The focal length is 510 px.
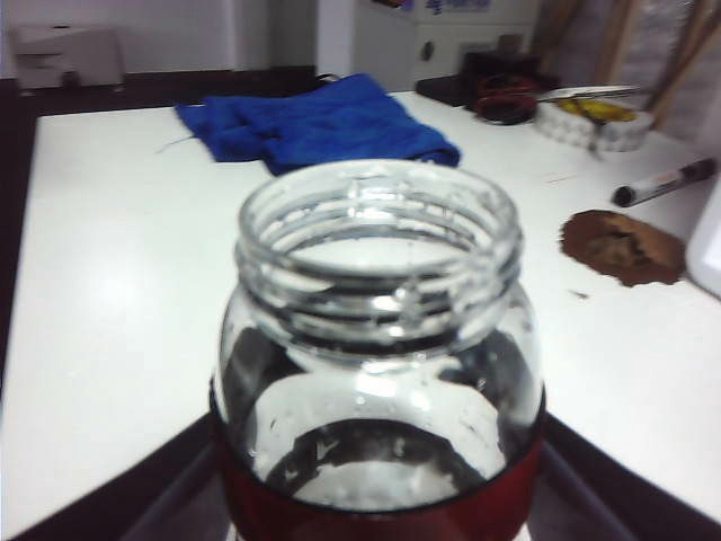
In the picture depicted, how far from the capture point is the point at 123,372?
9.07 inches

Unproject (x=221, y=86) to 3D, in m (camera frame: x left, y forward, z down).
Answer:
(0.826, 2.922, -1.041)

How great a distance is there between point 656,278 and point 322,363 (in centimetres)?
30.9

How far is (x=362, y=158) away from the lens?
0.402 metres

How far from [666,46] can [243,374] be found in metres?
2.525

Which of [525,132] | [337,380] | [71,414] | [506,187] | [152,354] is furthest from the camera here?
[525,132]

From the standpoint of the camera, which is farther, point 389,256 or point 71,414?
point 71,414

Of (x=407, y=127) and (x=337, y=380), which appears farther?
(x=407, y=127)

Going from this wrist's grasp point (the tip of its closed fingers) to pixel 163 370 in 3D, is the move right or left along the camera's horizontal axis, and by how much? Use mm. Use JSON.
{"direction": "left", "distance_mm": 83}

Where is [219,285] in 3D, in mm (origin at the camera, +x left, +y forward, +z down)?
(83, 287, 9)

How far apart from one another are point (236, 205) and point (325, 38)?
2064 mm

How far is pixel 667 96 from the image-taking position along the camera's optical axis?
2214 millimetres

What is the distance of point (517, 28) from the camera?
1984 mm

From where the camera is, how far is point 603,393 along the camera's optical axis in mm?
238

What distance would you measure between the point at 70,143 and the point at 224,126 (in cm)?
13.4

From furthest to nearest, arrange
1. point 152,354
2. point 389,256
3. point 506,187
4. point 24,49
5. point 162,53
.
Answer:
point 162,53 > point 24,49 > point 506,187 > point 152,354 > point 389,256

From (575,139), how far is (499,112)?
0.093 m

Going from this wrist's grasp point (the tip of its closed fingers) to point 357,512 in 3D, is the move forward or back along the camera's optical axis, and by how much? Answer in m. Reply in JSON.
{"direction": "back", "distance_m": 0.029}

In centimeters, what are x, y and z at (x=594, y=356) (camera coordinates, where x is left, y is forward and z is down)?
(-11.4, 25.8, 4.4)

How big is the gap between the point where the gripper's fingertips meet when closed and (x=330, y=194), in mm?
52

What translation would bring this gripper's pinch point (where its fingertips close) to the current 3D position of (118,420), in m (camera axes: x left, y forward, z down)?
(0.092, 0.113, 0.024)

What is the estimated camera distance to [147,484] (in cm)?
7.3

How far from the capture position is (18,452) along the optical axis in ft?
0.637

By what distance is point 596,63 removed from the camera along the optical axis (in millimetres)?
1984

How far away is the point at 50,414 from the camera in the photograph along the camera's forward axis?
0.688ft

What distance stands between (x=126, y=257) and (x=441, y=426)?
0.281m

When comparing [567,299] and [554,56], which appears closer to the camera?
[567,299]
